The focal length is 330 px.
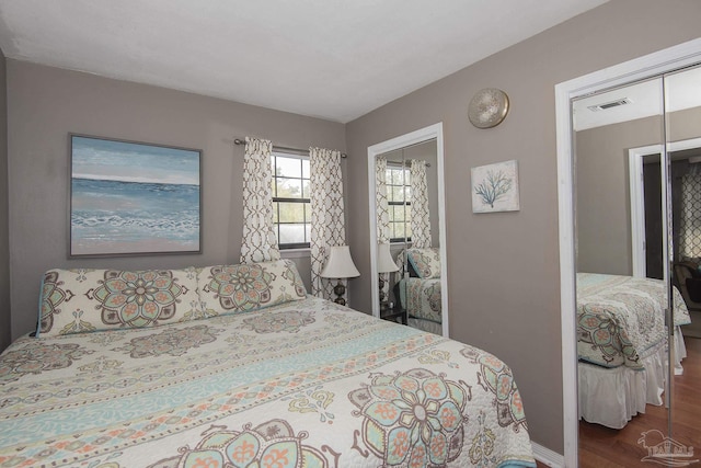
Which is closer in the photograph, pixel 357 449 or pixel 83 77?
pixel 357 449

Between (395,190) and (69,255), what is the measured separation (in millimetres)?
2547

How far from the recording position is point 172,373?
1338 millimetres

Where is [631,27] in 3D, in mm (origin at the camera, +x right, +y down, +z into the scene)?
(1393, -1021, 1649)

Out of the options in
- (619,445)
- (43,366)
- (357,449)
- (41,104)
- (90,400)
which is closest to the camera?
(357,449)

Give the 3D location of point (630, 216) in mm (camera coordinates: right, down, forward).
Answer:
(1432, -90, 1703)

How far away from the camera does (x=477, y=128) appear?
2.32 metres

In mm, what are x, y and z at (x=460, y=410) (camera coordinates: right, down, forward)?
(398, 638, 1204)

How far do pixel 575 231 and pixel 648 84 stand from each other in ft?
2.56

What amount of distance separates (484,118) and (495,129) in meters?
0.11

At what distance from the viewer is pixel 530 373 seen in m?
2.06

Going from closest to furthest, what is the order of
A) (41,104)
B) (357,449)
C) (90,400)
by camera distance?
1. (357,449)
2. (90,400)
3. (41,104)

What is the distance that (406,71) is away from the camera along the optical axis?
247 cm

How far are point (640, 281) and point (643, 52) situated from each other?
1120 mm

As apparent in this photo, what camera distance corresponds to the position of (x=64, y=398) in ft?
3.76

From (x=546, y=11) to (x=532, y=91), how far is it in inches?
16.0

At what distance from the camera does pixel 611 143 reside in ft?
5.80

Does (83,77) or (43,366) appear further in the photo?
(83,77)

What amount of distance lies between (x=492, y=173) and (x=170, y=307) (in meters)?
2.28

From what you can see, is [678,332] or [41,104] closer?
[678,332]

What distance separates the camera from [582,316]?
1.86m

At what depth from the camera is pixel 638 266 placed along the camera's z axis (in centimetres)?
168

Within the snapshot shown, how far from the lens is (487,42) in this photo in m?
2.09
